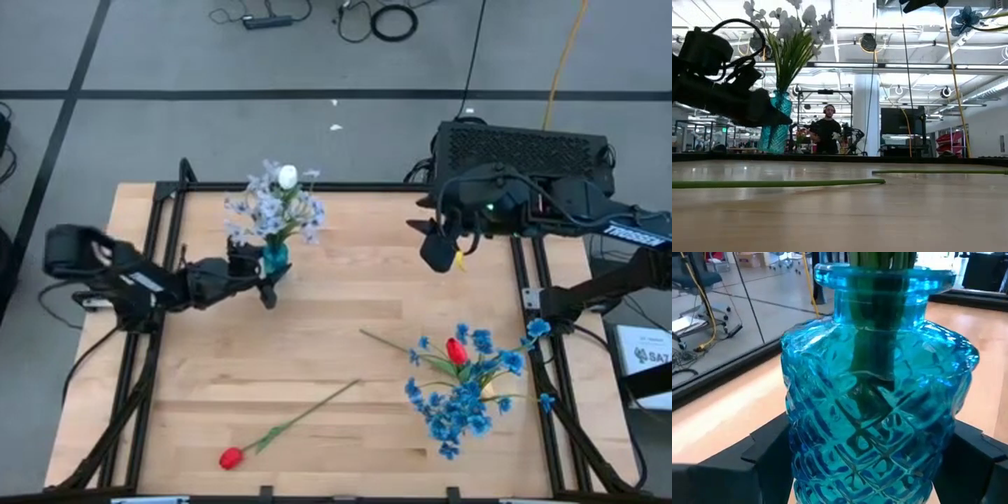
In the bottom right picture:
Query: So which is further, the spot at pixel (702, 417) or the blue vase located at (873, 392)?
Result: The spot at pixel (702, 417)
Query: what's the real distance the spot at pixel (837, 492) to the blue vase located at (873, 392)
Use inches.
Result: 1.5 inches
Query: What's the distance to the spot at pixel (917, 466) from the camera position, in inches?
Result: 2.7 inches
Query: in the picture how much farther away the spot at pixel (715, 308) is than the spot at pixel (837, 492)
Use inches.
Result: 99.3 inches
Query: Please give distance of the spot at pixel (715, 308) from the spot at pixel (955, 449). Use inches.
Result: 119.8 inches
